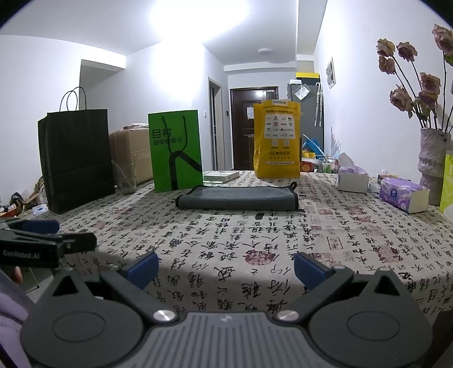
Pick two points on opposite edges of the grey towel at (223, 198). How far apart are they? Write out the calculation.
Real span ≈ 29.1 cm
Edges: (175, 200), (297, 196)
Span in pixels = √((297 − 175)² + (200 − 196)²) = 122 px
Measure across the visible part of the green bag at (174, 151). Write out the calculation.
Real span ≈ 16.8 cm
Edges: (150, 153), (200, 149)
Span in pixels = √((200 − 150)² + (153 − 149)²) = 50 px
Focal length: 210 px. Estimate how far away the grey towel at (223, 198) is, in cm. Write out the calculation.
Distance from the camera = focal length × real span / span in pixels = 210 × 29.1 / 122 = 50.1 cm
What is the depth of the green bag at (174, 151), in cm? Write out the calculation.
Distance from the camera = focal length × real span / span in pixels = 210 × 16.8 / 50 = 70.6 cm
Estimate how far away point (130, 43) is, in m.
2.457
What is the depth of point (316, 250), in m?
0.295
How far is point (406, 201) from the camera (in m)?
0.390
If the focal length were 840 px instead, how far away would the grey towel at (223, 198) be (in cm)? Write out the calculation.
Distance from the camera = focal length × real span / span in pixels = 840 × 29.1 / 122 = 200.4 cm
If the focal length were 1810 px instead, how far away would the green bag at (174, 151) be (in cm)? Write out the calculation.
Distance from the camera = focal length × real span / span in pixels = 1810 × 16.8 / 50 = 608.2 cm
